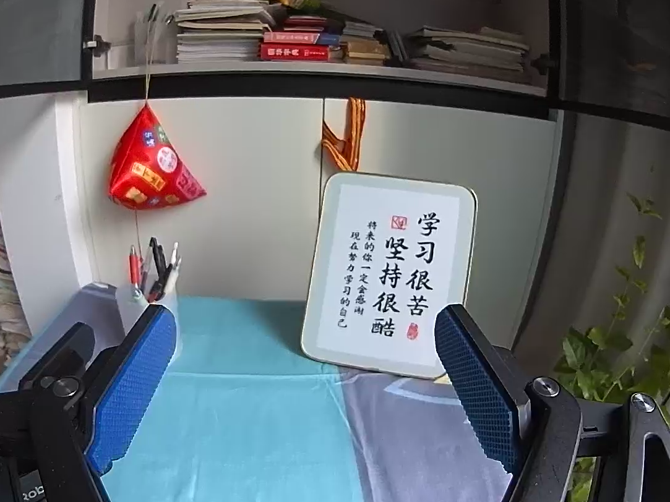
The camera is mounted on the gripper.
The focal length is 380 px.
(1) Splitting the picture with one vertical line so the plant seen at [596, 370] and the sign land on different sides, which side gets the sign: left or right?
Solution: Left
(2) If a plate must go to the right of both the sign and the plant in the image, which one must it go beside, the sign or the plant?
Solution: The plant
